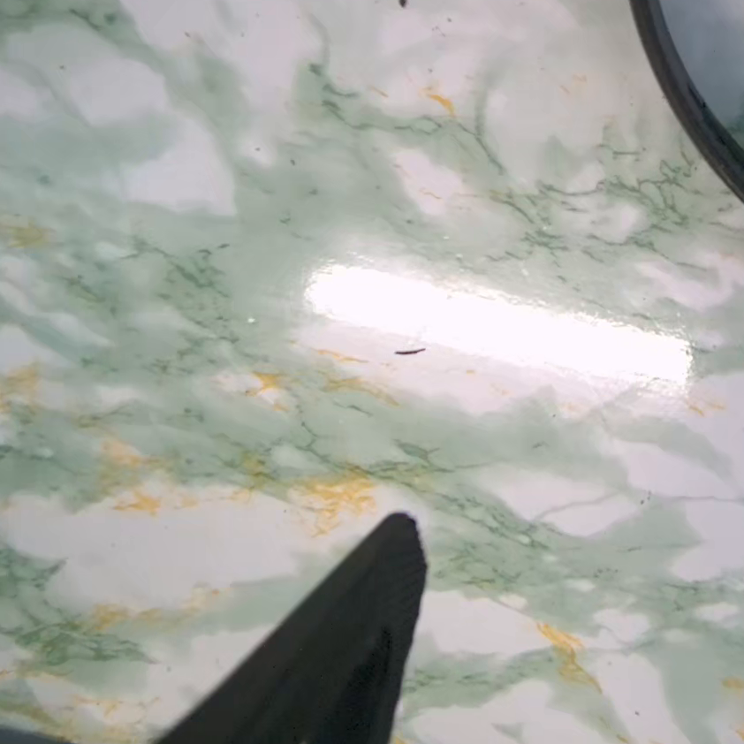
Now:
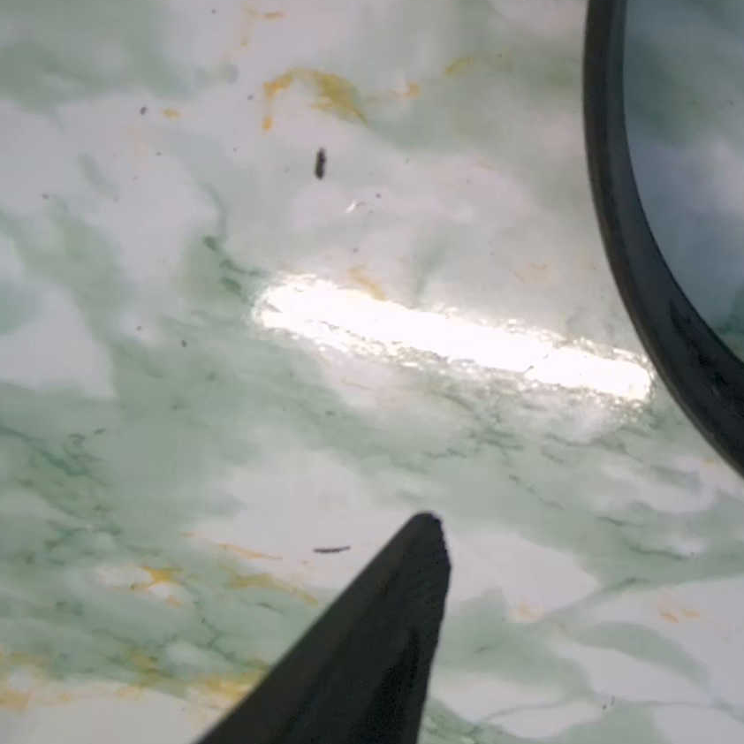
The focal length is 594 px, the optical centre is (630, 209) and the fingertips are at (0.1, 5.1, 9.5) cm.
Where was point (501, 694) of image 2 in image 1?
[553, 491]
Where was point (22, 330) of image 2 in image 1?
[166, 155]
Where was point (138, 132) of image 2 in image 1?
out of view
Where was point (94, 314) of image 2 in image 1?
[223, 138]
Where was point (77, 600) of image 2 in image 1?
[200, 407]
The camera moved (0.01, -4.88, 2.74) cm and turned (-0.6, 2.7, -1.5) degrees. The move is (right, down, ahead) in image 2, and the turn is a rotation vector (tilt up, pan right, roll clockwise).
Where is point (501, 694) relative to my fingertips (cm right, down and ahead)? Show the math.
In image 1: (553, 491)
Lens distortion: small
With the camera's turn undone = (553, 491) rotated by (0.6, -2.7, 1.5) degrees = (517, 483)
Parallax in y = 483 - 694 = -211 px
Pixels from centre = 483 - 209 = 274 px
Depth = (focal length * move down - pixels from centre * move ahead) / parallax = (594 * (-4.88) - 274 * 2.74) / (-211) = (-2898.72 - 750.76) / (-211) = -3649.48 / (-211) = 17.3 cm
Right of the camera ≈ -3.8 cm
Down from the camera ≈ 13.2 cm
Offset = (right, down, depth) - fingertips = (-3.8, 13.2, 17.3) - (0.1, 5.1, 9.5) = (-3.9, 8.1, 7.8) cm
Would closing now pinch that exact spot? no
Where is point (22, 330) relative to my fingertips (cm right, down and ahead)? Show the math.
In image 1: (166, 155)
Lens distortion: small
With the camera's turn undone = (166, 155) rotated by (0.6, -2.7, 1.5) degrees = (120, 133)
Parallax in y = 133 - 330 = -197 px
Pixels from centre = 133 - 209 = -76 px
Depth = (focal length * move down - pixels from centre * move ahead) / parallax = (594 * (-4.88) - (-76) * 2.74) / (-197) = (-2898.72 - (-208.24)) / (-197) = -2690.48 / (-197) = 13.7 cm
Right of the camera ≈ -14.1 cm
Down from the camera ≈ 2.6 cm
Offset = (right, down, depth) - fingertips = (-14.1, 2.6, 13.7) - (0.1, 5.1, 9.5) = (-14.2, -2.5, 4.2) cm
Would closing now pinch that exact spot? no
